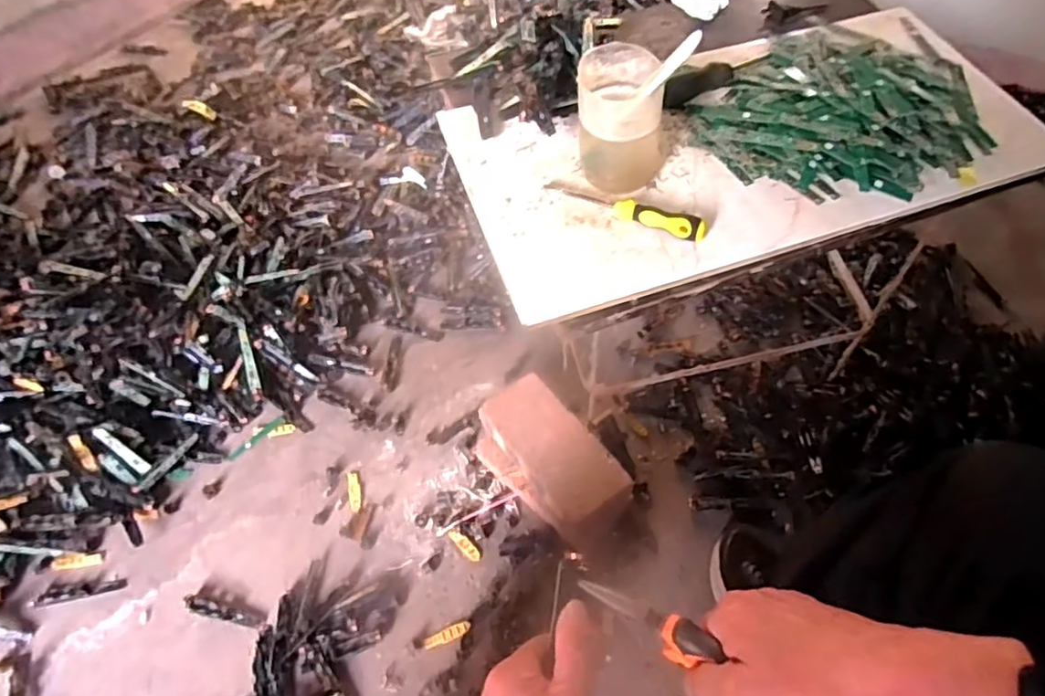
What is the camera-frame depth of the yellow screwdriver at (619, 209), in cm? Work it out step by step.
Opposite edges: (543, 187), (708, 230)
Real size across the line of sight ~ 15.8 cm
Size in pixels = sqrt((708 - 543)**2 + (230 - 187)**2) = 171 px
Focal length ~ 620 px
Depth = focal length * real size / size in pixels = 620 * 15.8 / 171 = 57.3 cm
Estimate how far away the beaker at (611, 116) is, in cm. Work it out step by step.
Opposite edges: (619, 41), (622, 194)
Real size across the line of sight ~ 14.2 cm
Size in pixels = sqrt((622 - 619)**2 + (194 - 41)**2) = 153 px
Depth = focal length * real size / size in pixels = 620 * 14.2 / 153 = 57.5 cm
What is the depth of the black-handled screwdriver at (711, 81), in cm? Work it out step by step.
Opposite edges: (663, 107), (763, 57)
Real size across the line of sight ~ 12.2 cm
Size in pixels = sqrt((763 - 663)**2 + (107 - 57)**2) = 112 px
Depth = focal length * real size / size in pixels = 620 * 12.2 / 112 = 67.5 cm
